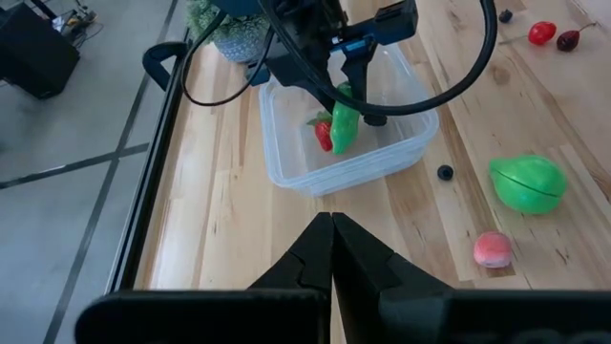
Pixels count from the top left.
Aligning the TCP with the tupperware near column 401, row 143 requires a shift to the right.
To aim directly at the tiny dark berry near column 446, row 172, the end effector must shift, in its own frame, down.
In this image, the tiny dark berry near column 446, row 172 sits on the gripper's right.
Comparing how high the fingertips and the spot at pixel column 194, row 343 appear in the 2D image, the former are higher.
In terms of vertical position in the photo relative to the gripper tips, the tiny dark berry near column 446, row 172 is further up.
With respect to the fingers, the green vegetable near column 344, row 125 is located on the right.
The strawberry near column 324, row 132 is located 26.3 centimeters from the end effector's fingertips.
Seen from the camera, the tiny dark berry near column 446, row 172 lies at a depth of 31.0 centimeters.
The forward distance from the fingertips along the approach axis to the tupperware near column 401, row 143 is 17.4 centimeters.
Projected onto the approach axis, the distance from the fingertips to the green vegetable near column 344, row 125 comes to 23.4 centimeters.
